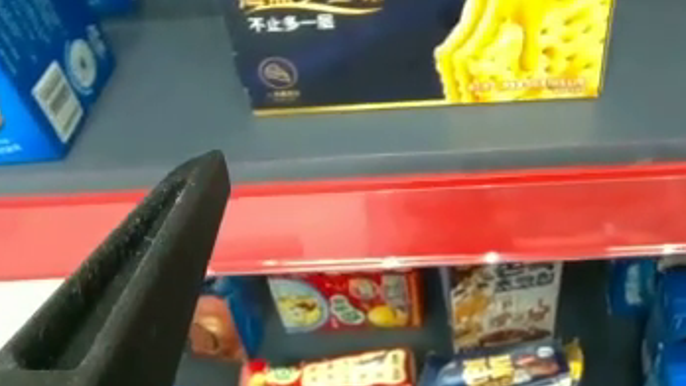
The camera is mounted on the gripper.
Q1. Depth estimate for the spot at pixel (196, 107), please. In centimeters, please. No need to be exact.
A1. 32

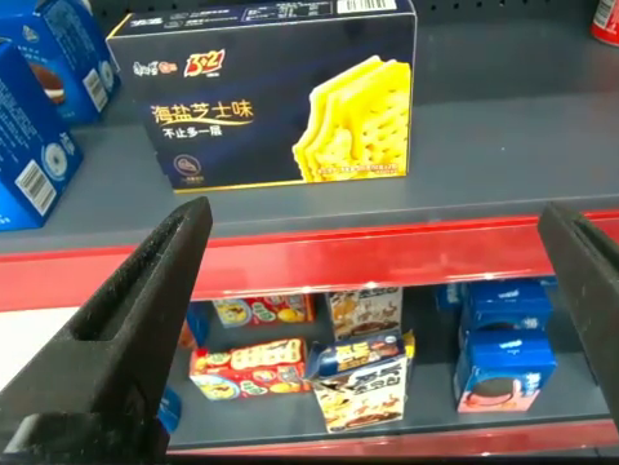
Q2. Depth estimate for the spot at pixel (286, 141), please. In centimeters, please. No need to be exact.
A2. 27

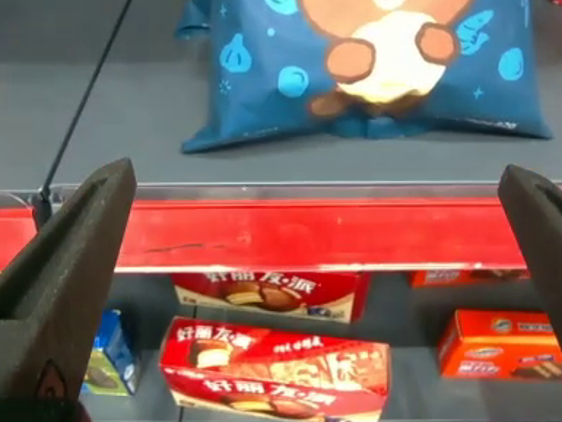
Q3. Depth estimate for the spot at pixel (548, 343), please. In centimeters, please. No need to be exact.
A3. 52

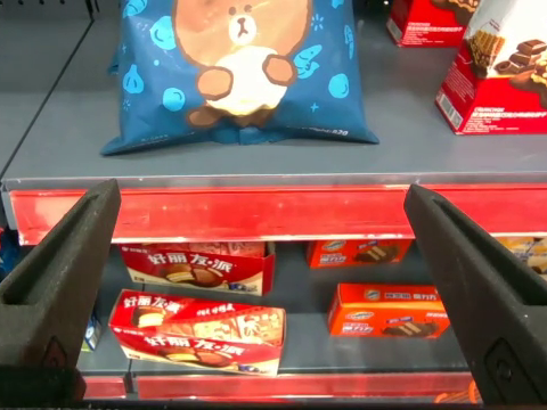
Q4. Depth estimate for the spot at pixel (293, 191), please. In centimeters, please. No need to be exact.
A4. 27

